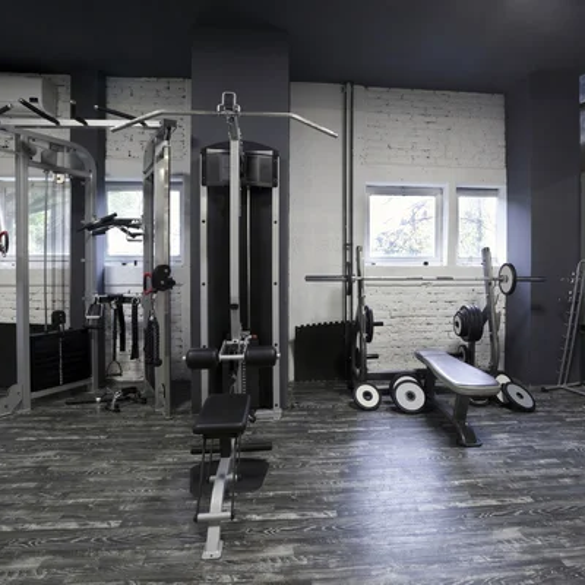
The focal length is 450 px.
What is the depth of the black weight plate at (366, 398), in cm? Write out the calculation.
Endpoints: (353, 396), (381, 396)
True size ≈ 23.2 cm
Size in the image = 381 − 353 = 28 px
Depth = focal length × true size ÷ size in the image = 450 × 23.2 ÷ 28 = 372.9 cm
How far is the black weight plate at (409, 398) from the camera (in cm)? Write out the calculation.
Endpoints: (391, 396), (426, 396)
True size ≈ 27.8 cm
Size in the image = 426 − 391 = 35 px
Depth = focal length × true size ÷ size in the image = 450 × 27.8 ÷ 35 = 357.4 cm
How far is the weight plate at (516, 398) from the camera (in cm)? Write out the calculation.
Endpoints: (501, 388), (536, 405)
True size ≈ 31.5 cm
Size in the image = √((536 − 501)² + (405 − 388)²) = 39 px
Depth = focal length × true size ÷ size in the image = 450 × 31.5 ÷ 39 = 363.5 cm
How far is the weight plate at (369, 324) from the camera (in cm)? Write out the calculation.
Endpoints: (368, 305), (369, 343)
True size ≈ 32.7 cm
Size in the image = √((369 − 368)² + (343 − 305)²) = 38 px
Depth = focal length × true size ÷ size in the image = 450 × 32.7 ÷ 38 = 387.2 cm
